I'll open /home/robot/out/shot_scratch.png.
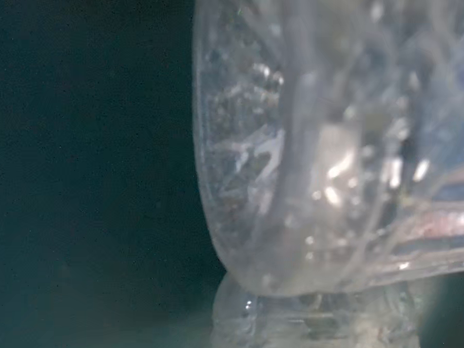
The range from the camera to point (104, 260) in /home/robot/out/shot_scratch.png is 139 mm.
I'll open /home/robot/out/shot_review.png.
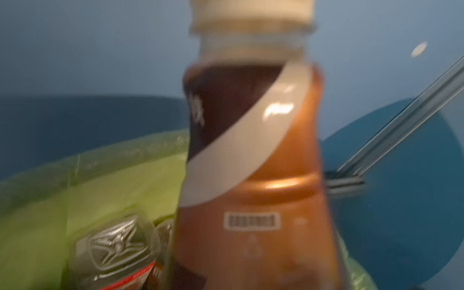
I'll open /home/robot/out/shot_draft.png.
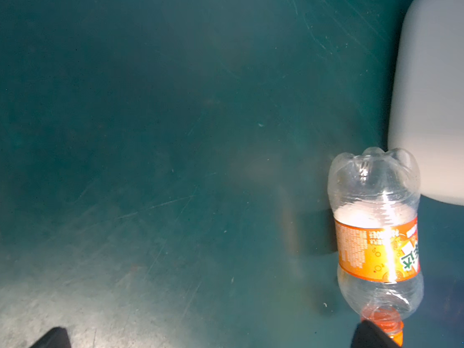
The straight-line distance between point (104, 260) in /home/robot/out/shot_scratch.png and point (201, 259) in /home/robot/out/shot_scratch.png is 35 mm.
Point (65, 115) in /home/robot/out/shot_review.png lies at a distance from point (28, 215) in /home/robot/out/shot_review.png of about 128 mm.
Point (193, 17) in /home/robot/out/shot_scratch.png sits 132 mm from the camera.
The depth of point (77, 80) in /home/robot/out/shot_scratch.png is 137 mm.
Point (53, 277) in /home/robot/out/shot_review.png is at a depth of 268 mm.
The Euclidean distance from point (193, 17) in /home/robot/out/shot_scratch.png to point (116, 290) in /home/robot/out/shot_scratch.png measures 95 mm.
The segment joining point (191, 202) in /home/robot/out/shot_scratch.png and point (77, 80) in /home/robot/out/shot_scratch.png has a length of 52 mm.
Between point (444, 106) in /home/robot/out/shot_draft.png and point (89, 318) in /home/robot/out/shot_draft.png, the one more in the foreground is point (89, 318) in /home/robot/out/shot_draft.png.
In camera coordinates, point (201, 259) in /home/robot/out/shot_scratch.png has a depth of 134 mm.
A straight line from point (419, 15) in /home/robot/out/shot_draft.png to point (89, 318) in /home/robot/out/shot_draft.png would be 333 mm long.
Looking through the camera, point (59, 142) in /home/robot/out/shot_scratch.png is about 138 mm away.
